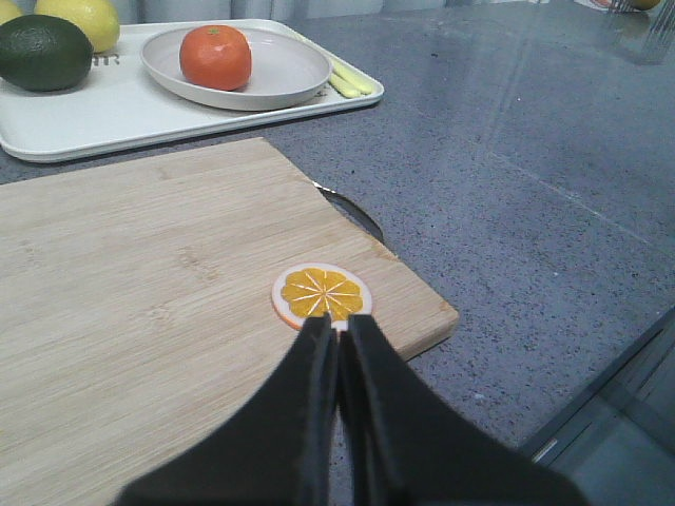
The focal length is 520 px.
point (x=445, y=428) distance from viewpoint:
73 millimeters
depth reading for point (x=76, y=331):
261 millimeters
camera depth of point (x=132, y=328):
267 millimeters
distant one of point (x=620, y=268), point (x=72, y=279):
point (x=620, y=268)
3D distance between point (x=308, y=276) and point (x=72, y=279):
131 millimeters
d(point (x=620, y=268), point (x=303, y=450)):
392 millimeters
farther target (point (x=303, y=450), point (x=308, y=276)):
point (x=308, y=276)
